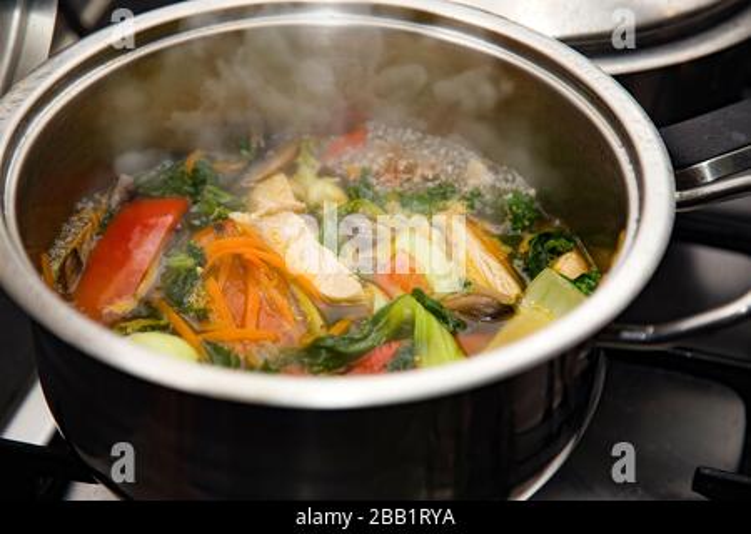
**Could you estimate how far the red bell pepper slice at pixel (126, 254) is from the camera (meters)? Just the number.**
0.505

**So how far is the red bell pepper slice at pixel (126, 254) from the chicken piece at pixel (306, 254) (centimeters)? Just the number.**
6.4

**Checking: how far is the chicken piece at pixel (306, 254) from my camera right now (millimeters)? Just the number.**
498

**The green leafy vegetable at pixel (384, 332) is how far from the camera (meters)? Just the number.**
0.462

